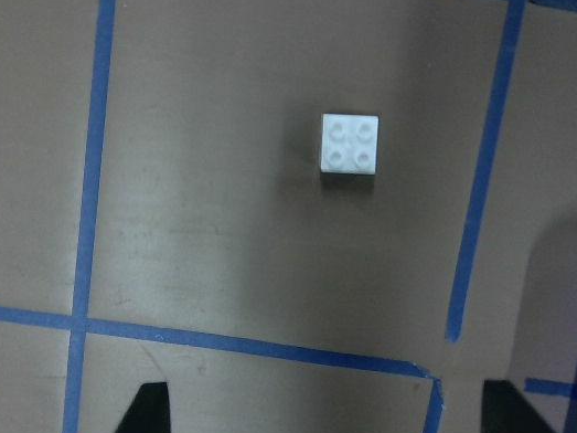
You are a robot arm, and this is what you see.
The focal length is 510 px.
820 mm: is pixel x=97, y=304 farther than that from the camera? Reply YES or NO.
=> NO.
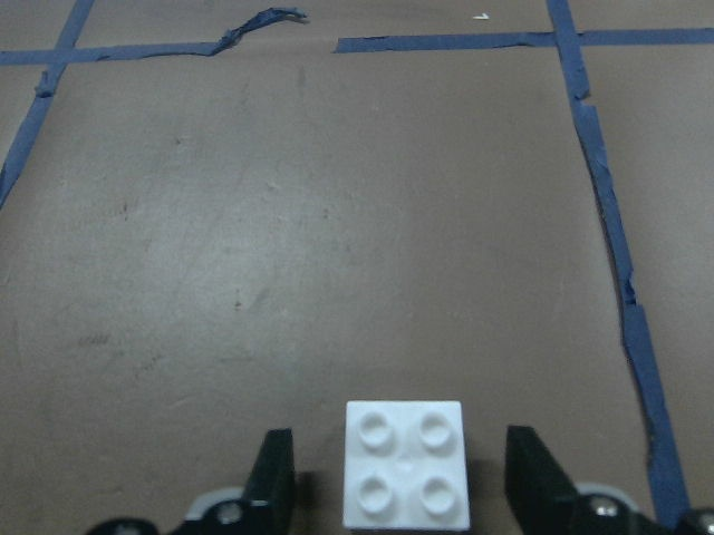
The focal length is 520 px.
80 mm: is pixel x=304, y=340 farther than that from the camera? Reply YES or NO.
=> YES.
